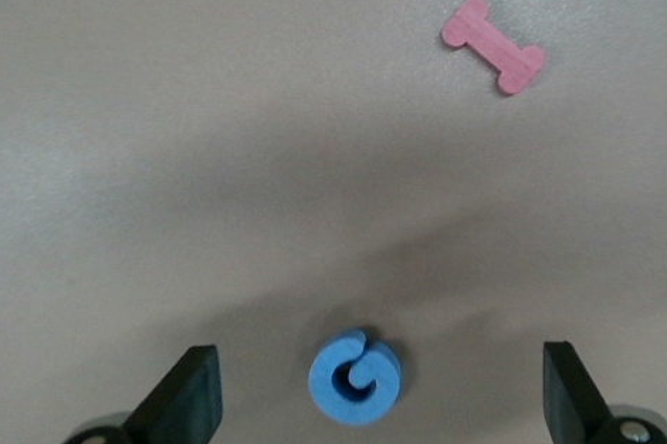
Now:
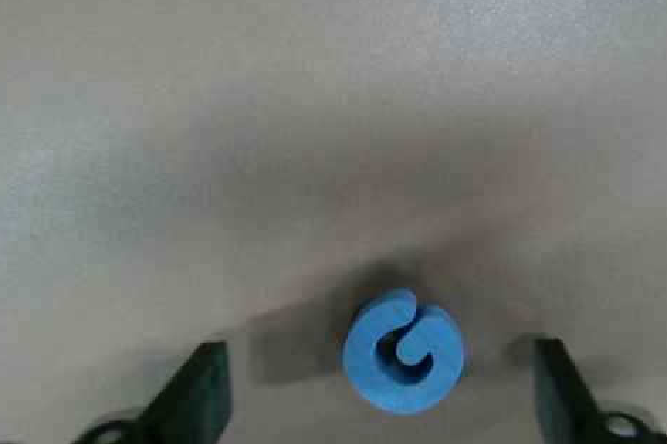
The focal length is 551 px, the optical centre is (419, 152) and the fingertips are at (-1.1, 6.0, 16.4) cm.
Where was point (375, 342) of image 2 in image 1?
[332, 369]
